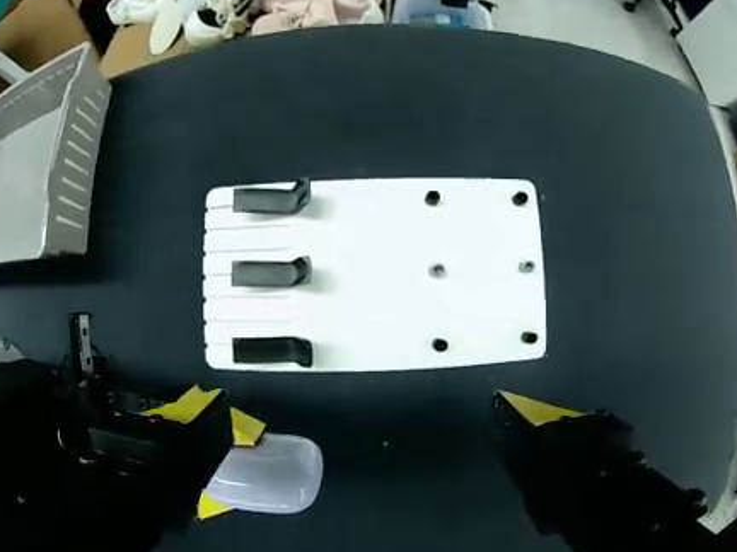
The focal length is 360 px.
**the white perforated plate seen at (376, 305), width
Use cm.**
16 cm

